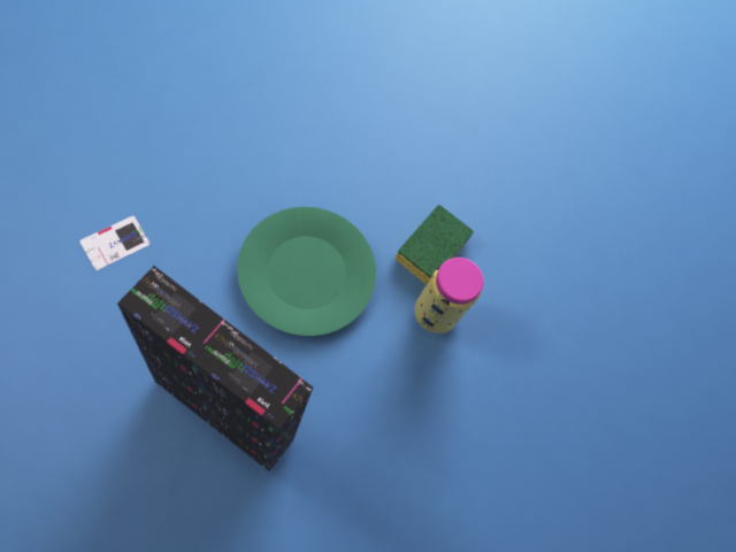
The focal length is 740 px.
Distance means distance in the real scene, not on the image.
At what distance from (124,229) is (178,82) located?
0.276 meters

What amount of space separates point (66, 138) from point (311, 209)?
396 mm

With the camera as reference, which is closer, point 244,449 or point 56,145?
point 244,449

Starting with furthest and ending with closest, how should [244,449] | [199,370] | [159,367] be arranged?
[244,449] → [159,367] → [199,370]

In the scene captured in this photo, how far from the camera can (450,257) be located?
1137 millimetres

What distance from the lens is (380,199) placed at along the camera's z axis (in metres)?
1.193

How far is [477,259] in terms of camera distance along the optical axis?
1181 millimetres

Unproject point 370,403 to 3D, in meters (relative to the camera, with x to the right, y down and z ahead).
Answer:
(0.004, 0.184, 1.069)

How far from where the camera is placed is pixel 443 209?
116.6cm

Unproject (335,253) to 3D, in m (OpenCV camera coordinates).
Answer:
(-0.051, -0.035, 1.142)

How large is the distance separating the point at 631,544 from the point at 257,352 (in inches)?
25.93

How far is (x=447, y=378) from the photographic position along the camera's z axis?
110.1 centimetres

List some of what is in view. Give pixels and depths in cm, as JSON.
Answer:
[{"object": "sponge", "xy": [434, 243], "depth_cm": 114.2}, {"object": "card", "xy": [114, 243], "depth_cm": 109.7}, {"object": "jar", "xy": [449, 294], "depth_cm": 99.2}, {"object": "box", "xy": [215, 368], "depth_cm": 71.7}]

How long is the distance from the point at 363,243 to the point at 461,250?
161 millimetres

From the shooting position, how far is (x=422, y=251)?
1.134 m

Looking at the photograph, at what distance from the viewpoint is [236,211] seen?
1.147m

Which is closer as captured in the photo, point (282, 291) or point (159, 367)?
point (159, 367)

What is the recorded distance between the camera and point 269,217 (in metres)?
1.133
